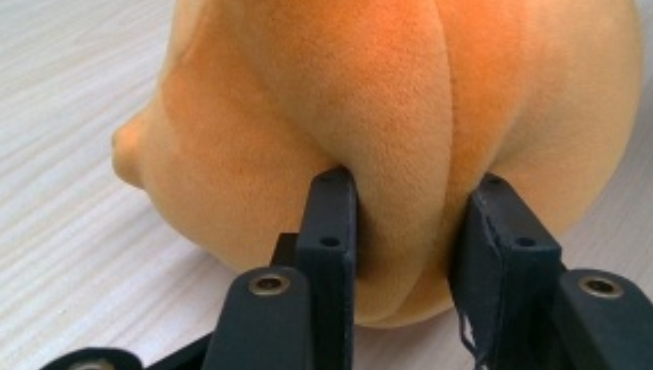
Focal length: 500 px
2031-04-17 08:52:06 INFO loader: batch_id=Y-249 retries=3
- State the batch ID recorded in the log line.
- Y-249
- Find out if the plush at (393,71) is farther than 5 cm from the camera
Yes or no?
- Yes.
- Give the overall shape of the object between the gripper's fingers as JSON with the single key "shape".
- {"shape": "rounded"}
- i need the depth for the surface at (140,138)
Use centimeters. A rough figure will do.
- The depth is 15 cm.
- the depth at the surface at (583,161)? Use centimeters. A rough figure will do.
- Roughly 11 cm from the viewpoint.
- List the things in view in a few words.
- Orange plush object, black gripper, pale wood-grain surface
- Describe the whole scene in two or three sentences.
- A black two-fingered gripper is pressing into a soft, fuzzy orange and tan object that looks like a plush toy. The toy bulges around the fingers and has a small rounded nub on its left side. It rests on a pale surface with a light wood-grain look.
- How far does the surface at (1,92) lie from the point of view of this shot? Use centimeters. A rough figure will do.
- Around 24 cm.
